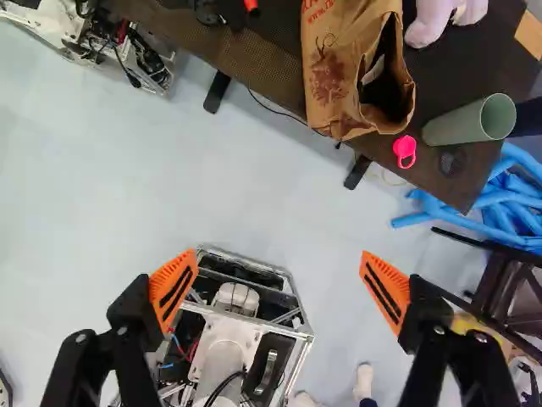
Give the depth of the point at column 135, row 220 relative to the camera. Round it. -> 113 centimetres
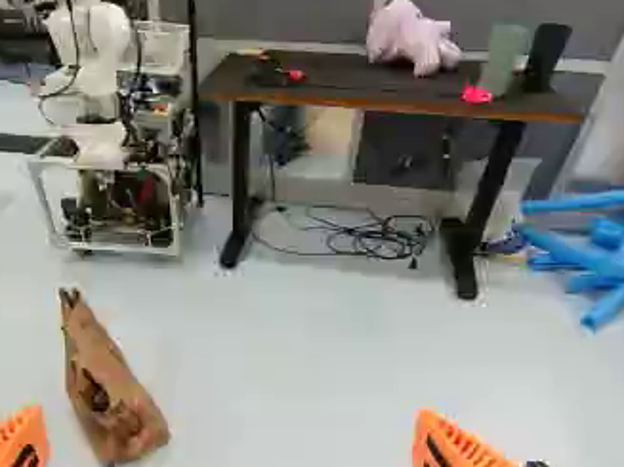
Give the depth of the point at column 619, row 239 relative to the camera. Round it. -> 202 centimetres
